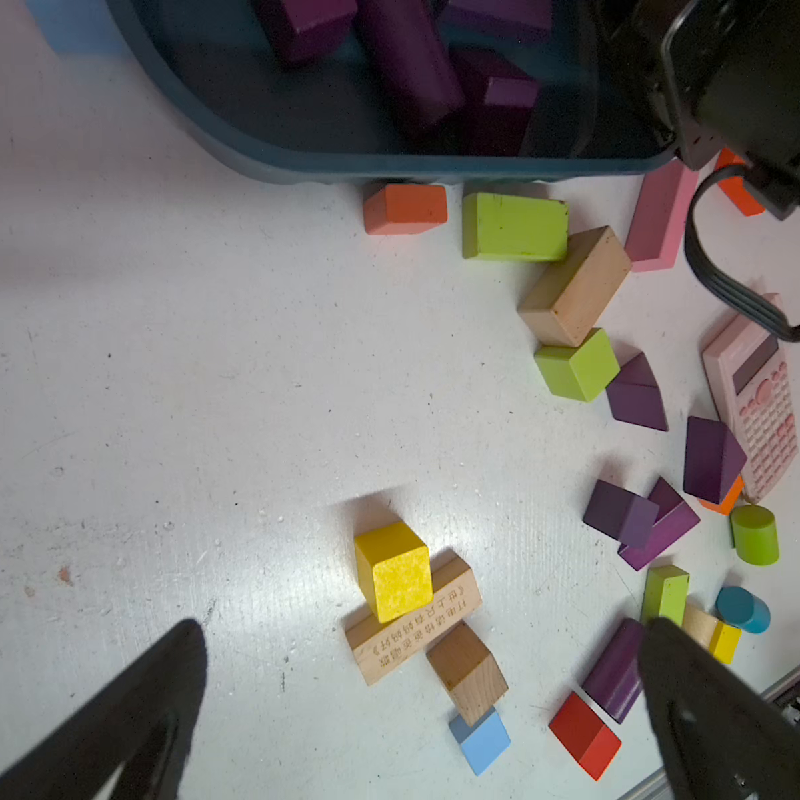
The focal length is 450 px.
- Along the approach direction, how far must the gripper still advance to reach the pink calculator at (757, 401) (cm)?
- approx. 24.6 centimetres
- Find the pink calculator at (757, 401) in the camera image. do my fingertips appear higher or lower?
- lower
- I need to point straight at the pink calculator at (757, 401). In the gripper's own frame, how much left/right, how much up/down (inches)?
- right by 10.3 inches, down by 2.9 inches
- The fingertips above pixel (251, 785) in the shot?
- yes
